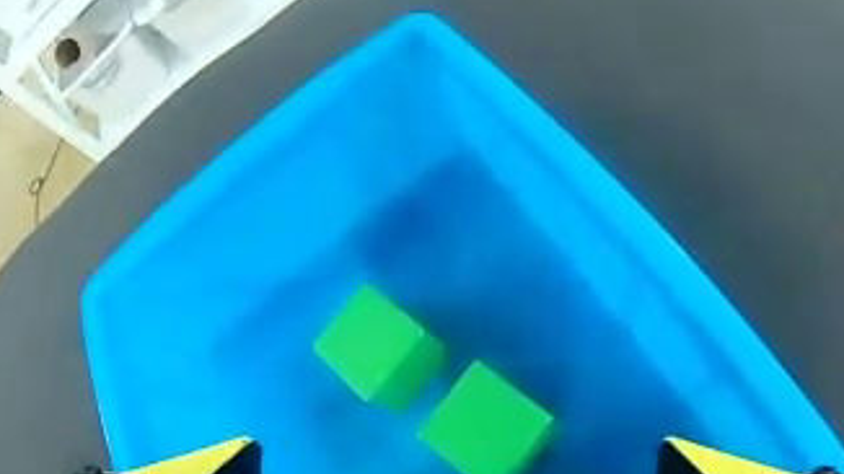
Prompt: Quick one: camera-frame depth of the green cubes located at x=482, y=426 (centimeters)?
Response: Roughly 15.3 centimeters from the viewpoint.

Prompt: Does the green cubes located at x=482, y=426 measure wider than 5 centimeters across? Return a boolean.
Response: False

